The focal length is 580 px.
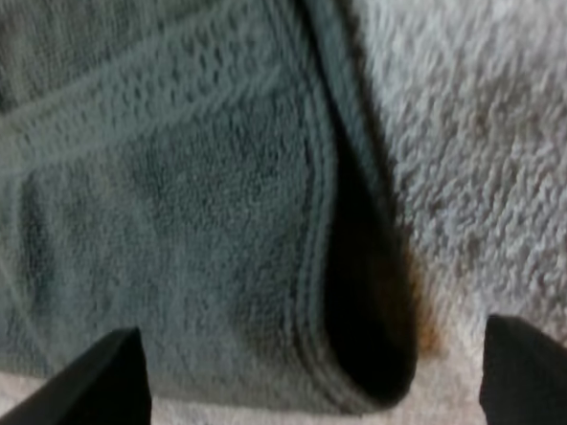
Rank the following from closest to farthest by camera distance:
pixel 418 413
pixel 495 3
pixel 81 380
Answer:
pixel 81 380, pixel 495 3, pixel 418 413

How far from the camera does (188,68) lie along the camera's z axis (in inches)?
5.69

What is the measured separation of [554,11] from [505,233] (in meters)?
0.046

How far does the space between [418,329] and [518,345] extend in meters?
0.063

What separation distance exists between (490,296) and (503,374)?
4.4 centimetres

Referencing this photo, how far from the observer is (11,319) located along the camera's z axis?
230mm

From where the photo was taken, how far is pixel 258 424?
0.189 meters

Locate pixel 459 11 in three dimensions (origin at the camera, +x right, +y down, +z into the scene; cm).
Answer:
(3.6, -4.1, 11.9)

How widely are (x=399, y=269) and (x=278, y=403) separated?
0.149 ft

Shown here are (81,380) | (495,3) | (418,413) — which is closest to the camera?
(81,380)

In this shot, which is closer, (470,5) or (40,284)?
(470,5)

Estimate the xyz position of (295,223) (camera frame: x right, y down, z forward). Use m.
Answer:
(0.003, 0.003, 0.132)

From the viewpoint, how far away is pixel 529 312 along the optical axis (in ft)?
0.428

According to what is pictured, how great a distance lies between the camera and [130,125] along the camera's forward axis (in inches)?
6.47

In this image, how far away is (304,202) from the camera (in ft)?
0.428

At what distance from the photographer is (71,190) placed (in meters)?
0.190

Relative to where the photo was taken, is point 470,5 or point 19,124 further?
point 19,124

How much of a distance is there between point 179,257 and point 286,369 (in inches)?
1.77

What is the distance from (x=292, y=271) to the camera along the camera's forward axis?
13.3 centimetres

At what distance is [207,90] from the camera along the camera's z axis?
0.468ft

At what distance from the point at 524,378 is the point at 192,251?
9.3cm

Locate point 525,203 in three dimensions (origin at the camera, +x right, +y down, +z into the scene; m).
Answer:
(0.051, -0.002, 0.124)
